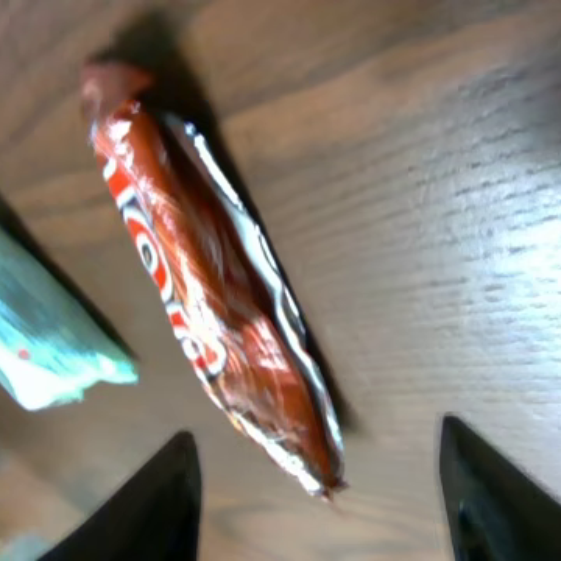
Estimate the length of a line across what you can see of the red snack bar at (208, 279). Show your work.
True size ≈ 3.8 cm
Endpoints: (164, 300), (270, 252)
Size in the image = √((270 − 164)² + (300 − 252)²) = 116 px
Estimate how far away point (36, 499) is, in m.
0.660
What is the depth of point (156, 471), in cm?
7.3
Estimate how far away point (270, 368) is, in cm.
17.5
